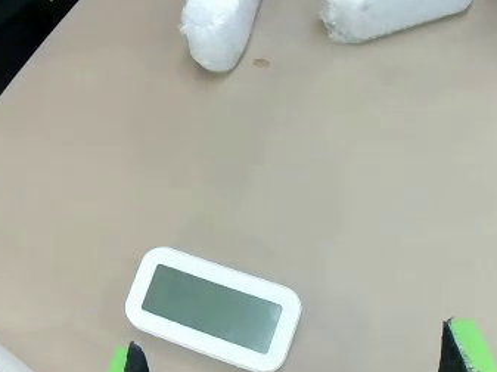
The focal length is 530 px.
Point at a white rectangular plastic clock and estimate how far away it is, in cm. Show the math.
Location: (230, 316)
Edges: (134, 284), (292, 336)
Size in the image = sqrt((292 - 134)^2 + (336 - 284)^2) = 166 px
True size ≈ 13.5 cm
Distance from the camera = focal length * true size / size in the image = 530 * 13.5 / 166 = 43.1 cm
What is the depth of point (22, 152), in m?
0.53
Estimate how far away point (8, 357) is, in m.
0.40
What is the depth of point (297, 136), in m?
0.51
